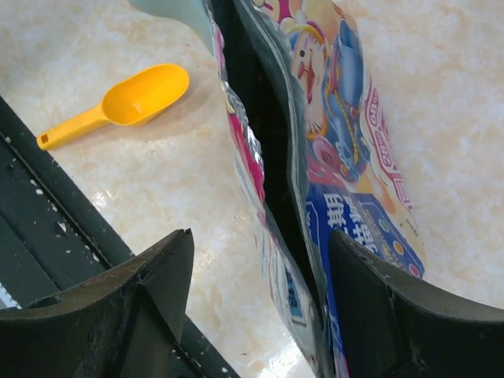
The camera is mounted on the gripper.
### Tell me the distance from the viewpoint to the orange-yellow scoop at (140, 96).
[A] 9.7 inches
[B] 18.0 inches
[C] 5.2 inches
[B]

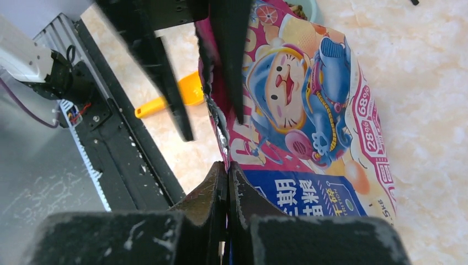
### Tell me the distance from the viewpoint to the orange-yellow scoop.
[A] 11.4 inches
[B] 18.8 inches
[B]

